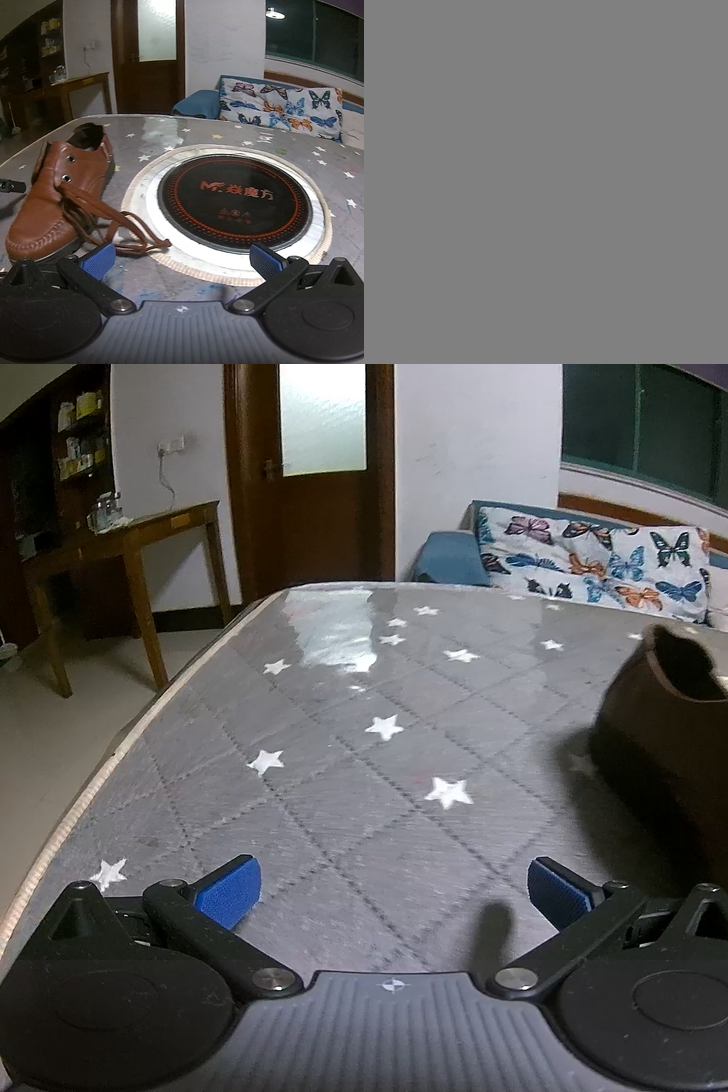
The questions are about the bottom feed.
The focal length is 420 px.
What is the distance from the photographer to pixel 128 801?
216 mm

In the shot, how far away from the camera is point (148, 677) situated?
1.857m

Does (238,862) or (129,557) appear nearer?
(238,862)

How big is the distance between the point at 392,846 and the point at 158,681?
1.742 metres

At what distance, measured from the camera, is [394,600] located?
0.473 m

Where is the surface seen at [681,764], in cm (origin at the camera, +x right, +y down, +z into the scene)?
(13.5, 1.3, 14.0)

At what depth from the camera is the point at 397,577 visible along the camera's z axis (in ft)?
6.412

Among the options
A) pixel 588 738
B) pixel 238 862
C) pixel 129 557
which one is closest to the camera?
pixel 238 862

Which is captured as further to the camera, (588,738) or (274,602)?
(274,602)

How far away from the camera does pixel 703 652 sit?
17.7cm

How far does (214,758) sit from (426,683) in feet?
0.522

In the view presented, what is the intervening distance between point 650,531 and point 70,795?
2.552 metres

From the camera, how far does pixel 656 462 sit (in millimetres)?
1775

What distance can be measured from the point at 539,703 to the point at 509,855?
142 millimetres

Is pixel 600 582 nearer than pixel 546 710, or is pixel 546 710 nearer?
pixel 546 710

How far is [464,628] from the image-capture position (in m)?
0.396

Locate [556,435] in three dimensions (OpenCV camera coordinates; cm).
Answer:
(84.2, -137.7, 141.4)

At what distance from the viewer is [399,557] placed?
192.1 centimetres

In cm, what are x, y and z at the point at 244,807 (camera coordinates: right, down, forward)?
(-6.3, 4.1, 20.9)

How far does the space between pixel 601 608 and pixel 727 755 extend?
1.433 feet

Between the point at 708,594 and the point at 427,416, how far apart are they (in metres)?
1.538

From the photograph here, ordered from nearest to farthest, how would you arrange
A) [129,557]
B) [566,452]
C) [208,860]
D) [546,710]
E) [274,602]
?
[208,860], [546,710], [274,602], [129,557], [566,452]

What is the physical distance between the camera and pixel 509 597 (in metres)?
0.485
